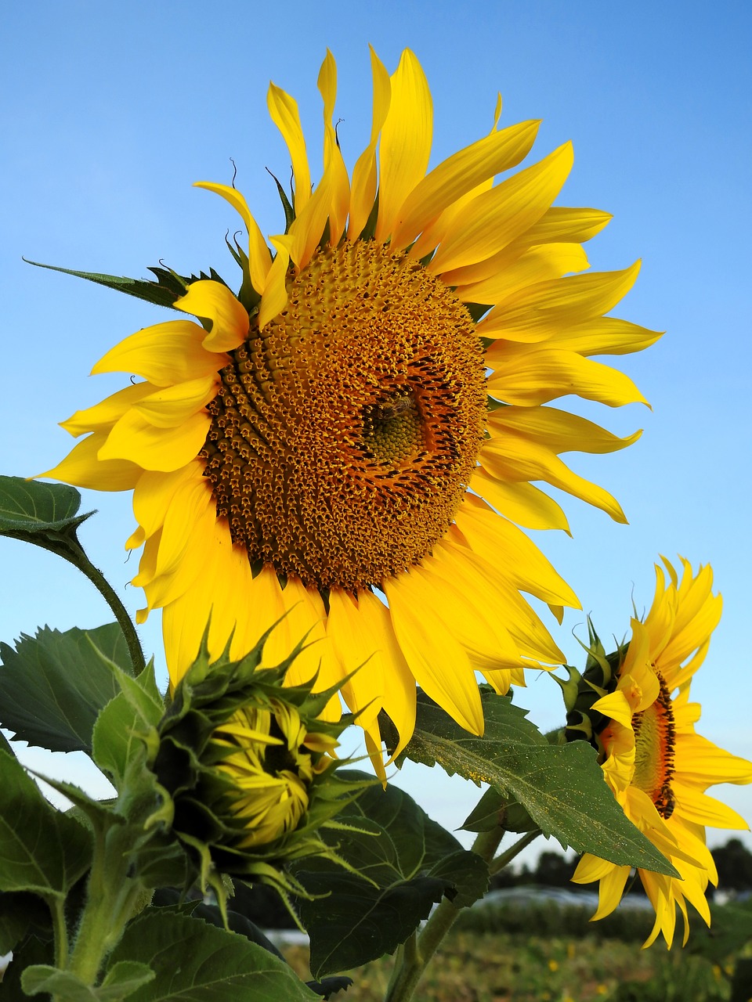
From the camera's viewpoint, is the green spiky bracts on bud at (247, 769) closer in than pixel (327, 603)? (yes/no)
yes
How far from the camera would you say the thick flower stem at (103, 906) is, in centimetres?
Around 56.2cm.
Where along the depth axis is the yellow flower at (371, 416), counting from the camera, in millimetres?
Depth: 775mm.
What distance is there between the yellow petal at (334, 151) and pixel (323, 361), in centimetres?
I'd say 9.2cm.
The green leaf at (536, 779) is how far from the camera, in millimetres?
Approximately 702mm.
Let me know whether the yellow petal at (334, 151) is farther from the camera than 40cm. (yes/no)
yes
